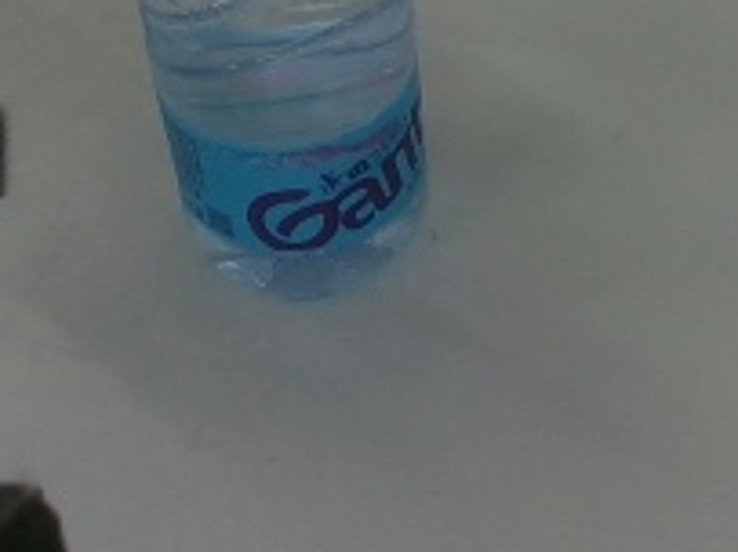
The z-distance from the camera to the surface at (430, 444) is 0.399 m.
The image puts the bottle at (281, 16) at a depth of 0.357 m.
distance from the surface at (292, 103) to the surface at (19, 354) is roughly 0.106 m
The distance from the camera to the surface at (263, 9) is 0.355 m.
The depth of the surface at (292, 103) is 0.373 m.
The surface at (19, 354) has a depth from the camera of 0.427 m.
